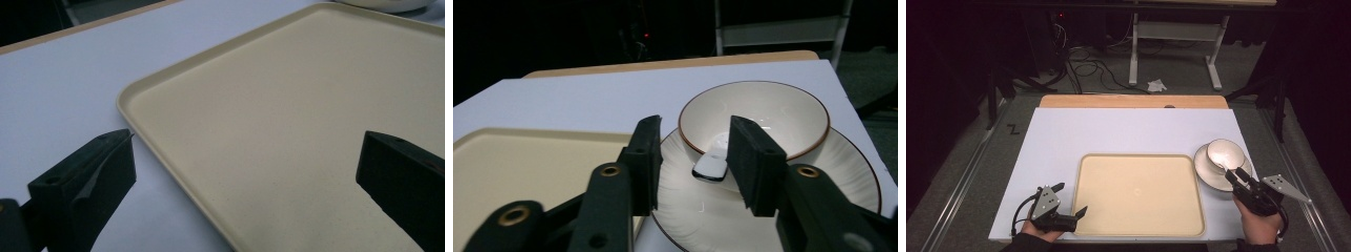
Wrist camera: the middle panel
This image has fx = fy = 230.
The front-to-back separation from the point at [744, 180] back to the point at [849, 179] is 9.5 cm.
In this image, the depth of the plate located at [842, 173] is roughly 18.8 cm.
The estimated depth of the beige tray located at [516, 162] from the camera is 31.6 cm.
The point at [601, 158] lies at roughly 28.7 cm from the camera.
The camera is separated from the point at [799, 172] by 6.9 cm.
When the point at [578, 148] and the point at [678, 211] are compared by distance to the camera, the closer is the point at [678, 211].
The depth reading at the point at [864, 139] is 23.6 cm.
